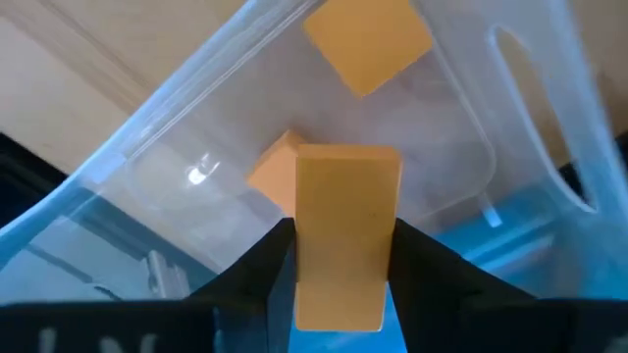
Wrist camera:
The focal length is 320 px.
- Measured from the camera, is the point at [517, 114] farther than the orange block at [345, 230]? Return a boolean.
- true
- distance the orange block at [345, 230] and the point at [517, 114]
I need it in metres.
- approximately 0.104 m
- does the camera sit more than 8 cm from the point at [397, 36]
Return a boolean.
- true
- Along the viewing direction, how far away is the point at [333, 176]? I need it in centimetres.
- approximately 8.8 cm
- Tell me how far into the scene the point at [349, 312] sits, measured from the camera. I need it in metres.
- approximately 0.102 m
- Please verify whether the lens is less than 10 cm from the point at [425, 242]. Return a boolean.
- true
